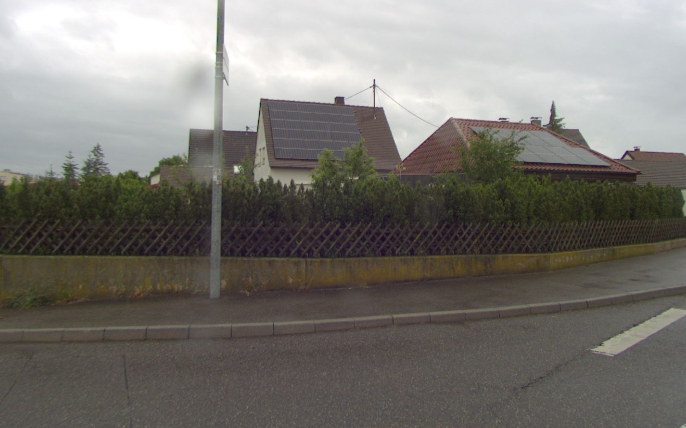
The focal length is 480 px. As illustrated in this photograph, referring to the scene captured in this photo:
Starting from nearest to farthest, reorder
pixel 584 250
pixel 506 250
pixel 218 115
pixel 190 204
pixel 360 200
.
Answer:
1. pixel 218 115
2. pixel 190 204
3. pixel 360 200
4. pixel 506 250
5. pixel 584 250

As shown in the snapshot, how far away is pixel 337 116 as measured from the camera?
33.9 metres

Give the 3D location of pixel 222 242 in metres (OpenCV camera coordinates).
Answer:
(-1.98, 0.45, 7.75)

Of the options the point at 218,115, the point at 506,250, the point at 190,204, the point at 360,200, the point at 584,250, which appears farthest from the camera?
the point at 584,250

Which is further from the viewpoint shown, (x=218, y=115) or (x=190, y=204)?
(x=190, y=204)

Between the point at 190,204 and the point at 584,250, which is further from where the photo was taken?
the point at 584,250

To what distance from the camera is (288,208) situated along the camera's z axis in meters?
8.05

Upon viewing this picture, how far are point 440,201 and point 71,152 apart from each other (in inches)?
1495

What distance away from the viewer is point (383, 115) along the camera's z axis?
35.5 metres

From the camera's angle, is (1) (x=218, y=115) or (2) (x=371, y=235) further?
(2) (x=371, y=235)

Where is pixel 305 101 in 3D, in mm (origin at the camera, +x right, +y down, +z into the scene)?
(-2731, -7823, 34090)

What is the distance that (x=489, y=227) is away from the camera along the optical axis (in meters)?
9.16

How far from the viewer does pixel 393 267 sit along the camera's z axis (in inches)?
329

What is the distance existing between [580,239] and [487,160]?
4212mm

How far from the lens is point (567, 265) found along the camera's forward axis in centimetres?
997

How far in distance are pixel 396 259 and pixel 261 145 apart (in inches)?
1049

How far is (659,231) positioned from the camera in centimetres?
1296

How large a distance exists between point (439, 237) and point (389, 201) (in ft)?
3.90

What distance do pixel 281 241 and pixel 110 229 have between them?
111 inches

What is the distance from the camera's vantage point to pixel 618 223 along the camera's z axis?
11513mm

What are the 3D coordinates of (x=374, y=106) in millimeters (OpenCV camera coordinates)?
(2333, -7775, 35757)

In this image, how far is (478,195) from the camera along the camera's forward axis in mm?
8906

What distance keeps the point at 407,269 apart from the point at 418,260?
26cm
